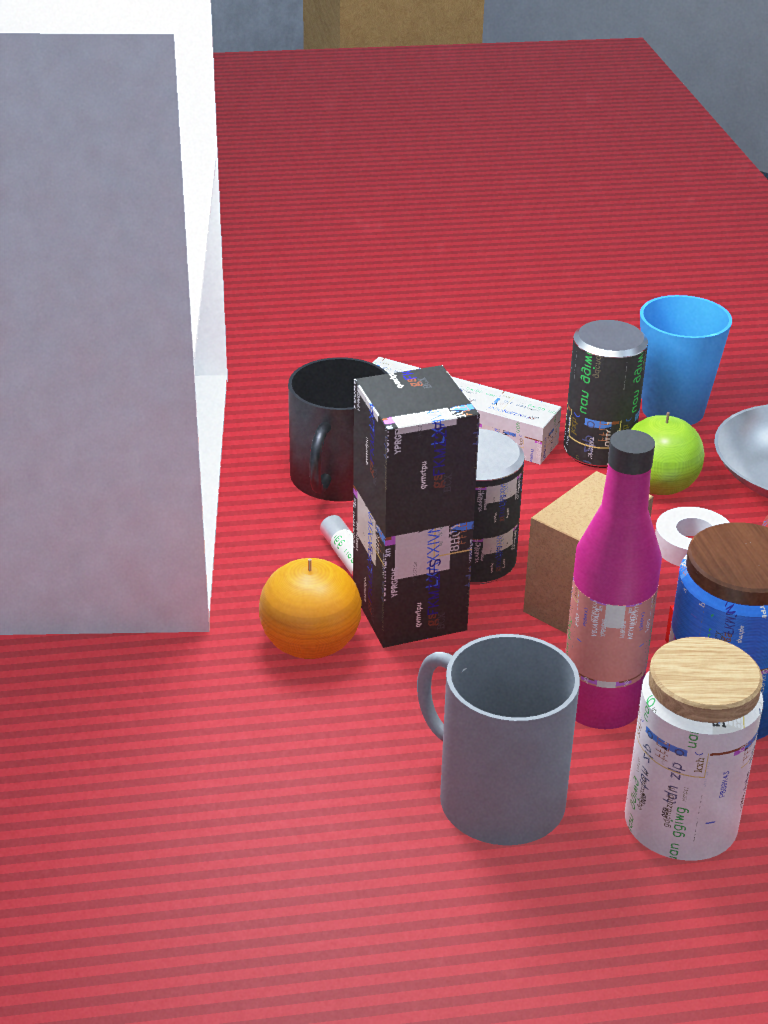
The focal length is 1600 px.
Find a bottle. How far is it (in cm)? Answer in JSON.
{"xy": [615, 589], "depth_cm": 110.7}
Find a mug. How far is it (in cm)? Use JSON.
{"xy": [324, 427], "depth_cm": 136.5}
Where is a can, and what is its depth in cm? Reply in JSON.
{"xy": [603, 388], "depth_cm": 142.0}
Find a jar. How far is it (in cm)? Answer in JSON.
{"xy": [693, 748], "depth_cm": 101.1}
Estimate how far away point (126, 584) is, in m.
1.236
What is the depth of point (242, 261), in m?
1.814
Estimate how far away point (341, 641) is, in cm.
121.5
